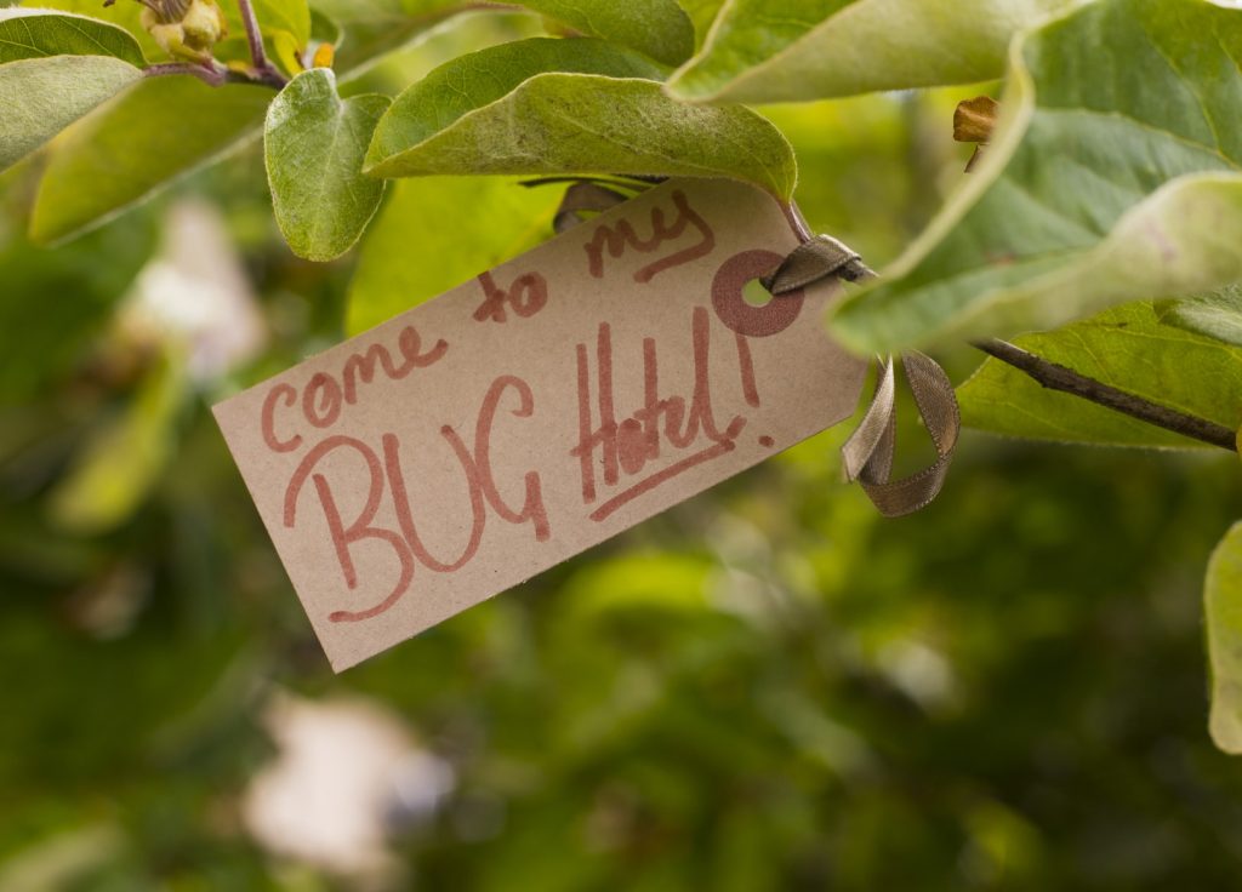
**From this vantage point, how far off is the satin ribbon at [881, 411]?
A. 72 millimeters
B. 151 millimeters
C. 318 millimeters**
C

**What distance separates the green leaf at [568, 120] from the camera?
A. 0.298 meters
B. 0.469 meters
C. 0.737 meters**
A

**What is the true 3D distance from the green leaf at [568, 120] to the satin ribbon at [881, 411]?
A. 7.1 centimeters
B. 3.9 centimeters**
A

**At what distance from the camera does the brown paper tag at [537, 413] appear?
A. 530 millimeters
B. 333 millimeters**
B

